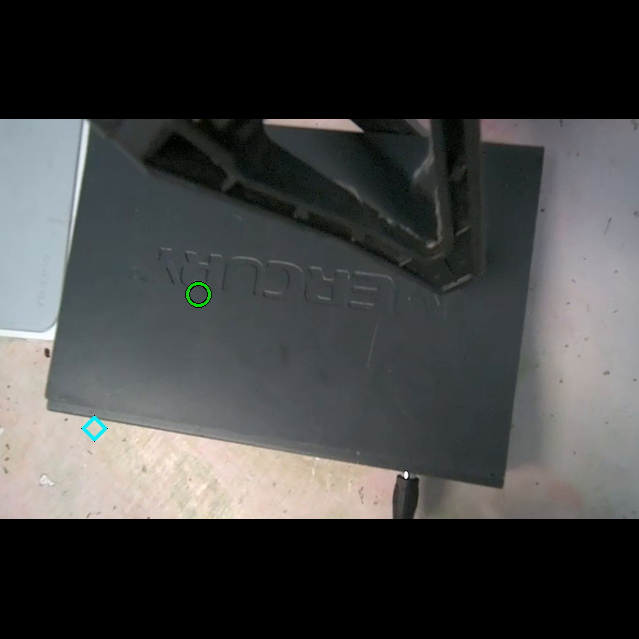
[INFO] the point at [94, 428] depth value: 16.8 centimetres
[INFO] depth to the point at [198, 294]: 14.1 centimetres
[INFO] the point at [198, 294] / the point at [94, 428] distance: 7.9 centimetres
